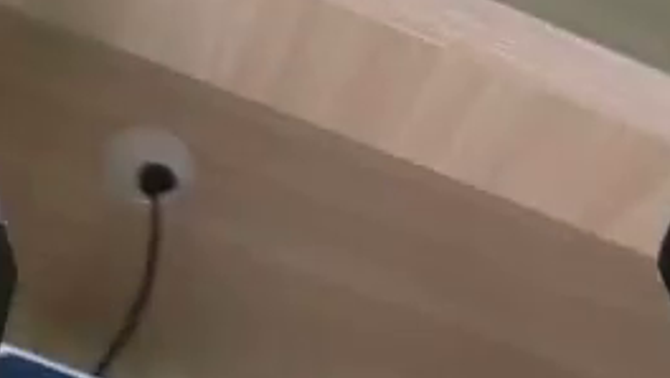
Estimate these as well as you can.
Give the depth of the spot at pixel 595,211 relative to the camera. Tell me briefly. 58.4cm from the camera.
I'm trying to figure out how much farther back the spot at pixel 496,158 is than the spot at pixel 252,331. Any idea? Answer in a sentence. It's 7.8cm deeper.
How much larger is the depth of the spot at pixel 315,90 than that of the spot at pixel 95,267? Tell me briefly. Around 7.3cm, I think.
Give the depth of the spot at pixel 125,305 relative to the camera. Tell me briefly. Roughly 46.2cm from the viewpoint.
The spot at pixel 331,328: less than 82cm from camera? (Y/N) Y
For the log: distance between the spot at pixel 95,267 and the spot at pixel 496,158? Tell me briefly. Best guess: 26.8cm.
